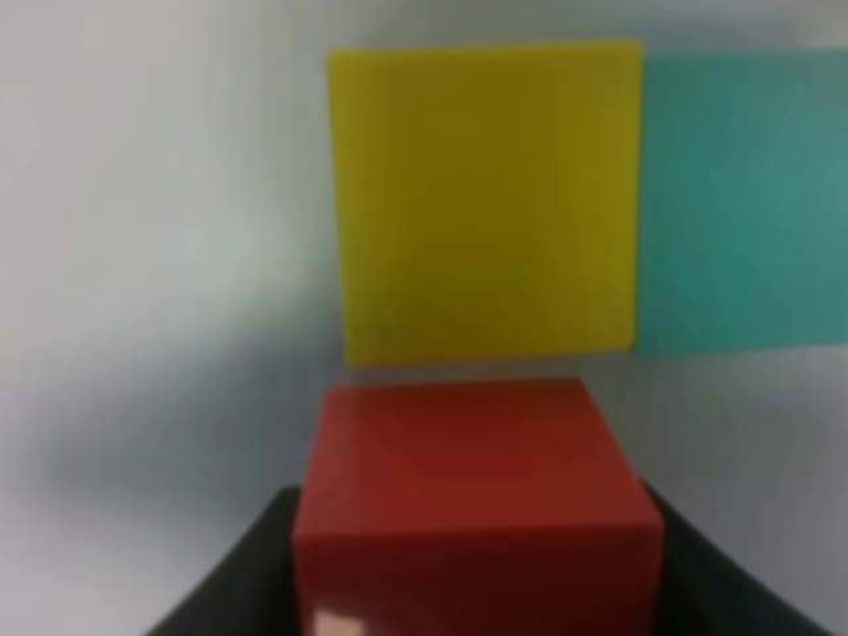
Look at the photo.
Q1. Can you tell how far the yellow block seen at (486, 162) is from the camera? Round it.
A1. 11cm

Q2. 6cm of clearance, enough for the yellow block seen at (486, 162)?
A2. yes

